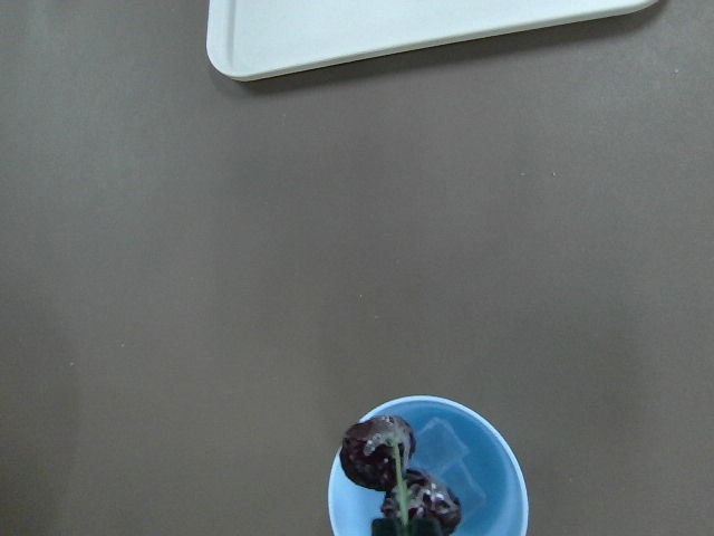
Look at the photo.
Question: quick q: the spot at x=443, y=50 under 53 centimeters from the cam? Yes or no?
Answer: yes

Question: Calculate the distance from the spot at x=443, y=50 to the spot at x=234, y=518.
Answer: My estimate is 31.5 centimeters.

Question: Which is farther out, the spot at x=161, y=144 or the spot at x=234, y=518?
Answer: Probably the spot at x=161, y=144.

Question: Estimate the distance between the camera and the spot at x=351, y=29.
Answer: I'd say 35.1 centimeters.

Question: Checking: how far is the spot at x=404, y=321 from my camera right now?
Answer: 30.1 centimeters from the camera.

